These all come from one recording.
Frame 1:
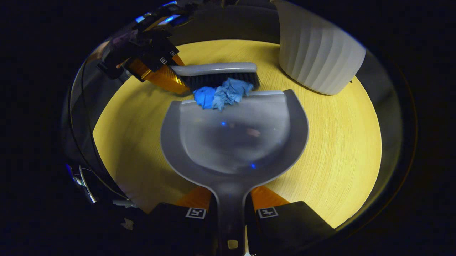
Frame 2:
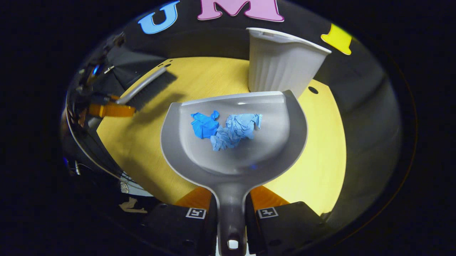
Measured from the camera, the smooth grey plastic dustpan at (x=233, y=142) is 0.158 meters away.
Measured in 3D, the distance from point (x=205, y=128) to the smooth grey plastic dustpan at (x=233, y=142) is 0.049 meters.
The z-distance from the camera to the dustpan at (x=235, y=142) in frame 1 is 0.151 meters.
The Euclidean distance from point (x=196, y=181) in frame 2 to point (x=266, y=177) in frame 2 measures 0.078 meters.
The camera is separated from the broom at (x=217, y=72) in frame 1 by 0.150 meters.
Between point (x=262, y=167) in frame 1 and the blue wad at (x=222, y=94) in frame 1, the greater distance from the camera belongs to the blue wad at (x=222, y=94) in frame 1.
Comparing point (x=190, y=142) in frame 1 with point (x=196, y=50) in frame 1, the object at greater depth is point (x=196, y=50) in frame 1.
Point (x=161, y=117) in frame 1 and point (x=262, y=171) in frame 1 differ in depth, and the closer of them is point (x=262, y=171) in frame 1.
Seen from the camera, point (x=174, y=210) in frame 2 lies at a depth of 0.058 meters.
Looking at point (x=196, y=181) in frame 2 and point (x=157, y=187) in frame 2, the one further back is point (x=157, y=187) in frame 2.
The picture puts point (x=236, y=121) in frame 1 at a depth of 0.160 meters.
